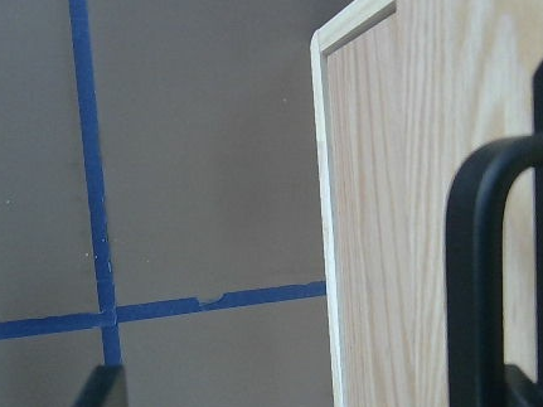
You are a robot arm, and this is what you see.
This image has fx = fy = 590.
Work out how far left or right the bar at (476, 318) is from the claw. Reply in plain English. -> Centering the tool tip on the bar at (476, 318) calls for a sideways translation of 38 mm to the right.
In the hand cam, gripper up or down to aim squarely at the bar at (476, 318)? Reply in plain English. -> From the wrist cam's viewpoint, getting the tool on the bar at (476, 318) means going up.
